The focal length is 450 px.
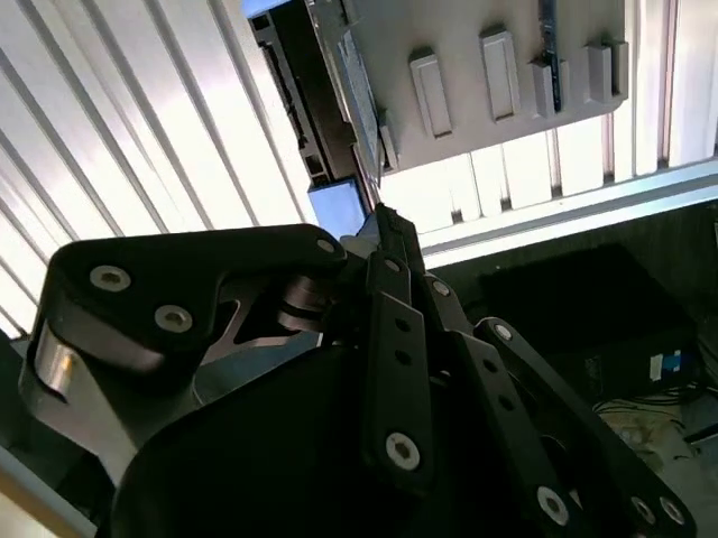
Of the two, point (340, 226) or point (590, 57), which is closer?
point (340, 226)

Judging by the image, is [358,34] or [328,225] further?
[358,34]

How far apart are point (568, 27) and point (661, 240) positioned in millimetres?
1228

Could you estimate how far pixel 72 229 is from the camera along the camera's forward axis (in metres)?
0.377

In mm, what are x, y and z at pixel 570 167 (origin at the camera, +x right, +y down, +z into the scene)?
(162, -76, 337)

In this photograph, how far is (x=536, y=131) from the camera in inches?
12.44

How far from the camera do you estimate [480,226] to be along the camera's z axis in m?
0.367

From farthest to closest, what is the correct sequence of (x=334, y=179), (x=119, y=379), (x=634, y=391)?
(x=634, y=391)
(x=334, y=179)
(x=119, y=379)

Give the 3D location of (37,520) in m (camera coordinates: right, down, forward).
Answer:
(-0.495, 0.394, 0.681)

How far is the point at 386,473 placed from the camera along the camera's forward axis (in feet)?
0.198

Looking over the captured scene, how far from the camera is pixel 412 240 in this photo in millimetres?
147

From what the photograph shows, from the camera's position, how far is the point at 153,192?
1.173 ft

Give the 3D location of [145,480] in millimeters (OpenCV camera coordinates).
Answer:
(-26, 26, 54)

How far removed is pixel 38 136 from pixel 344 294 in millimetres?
343

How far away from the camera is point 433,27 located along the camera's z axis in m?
0.282

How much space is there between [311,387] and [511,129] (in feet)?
0.952

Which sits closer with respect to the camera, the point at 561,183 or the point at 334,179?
the point at 334,179

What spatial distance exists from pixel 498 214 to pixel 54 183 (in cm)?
36.0

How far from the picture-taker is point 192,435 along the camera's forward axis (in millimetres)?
61

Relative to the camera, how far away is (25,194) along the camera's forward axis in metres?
0.359

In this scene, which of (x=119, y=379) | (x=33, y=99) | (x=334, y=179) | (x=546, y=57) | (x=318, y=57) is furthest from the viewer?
(x=33, y=99)

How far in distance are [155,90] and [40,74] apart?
80 millimetres

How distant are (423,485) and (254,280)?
5.4cm
